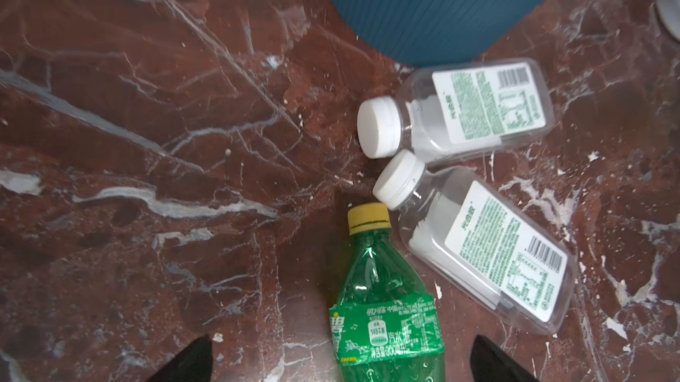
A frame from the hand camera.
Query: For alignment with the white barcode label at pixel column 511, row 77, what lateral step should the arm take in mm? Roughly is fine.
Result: 140 mm right
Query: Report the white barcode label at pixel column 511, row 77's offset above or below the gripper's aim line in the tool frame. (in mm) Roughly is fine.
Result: 79 mm up
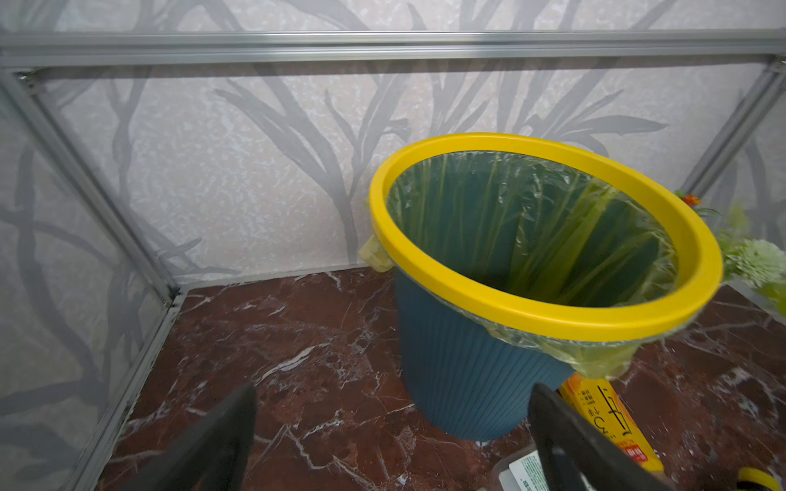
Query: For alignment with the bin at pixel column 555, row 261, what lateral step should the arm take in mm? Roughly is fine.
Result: 217 mm right
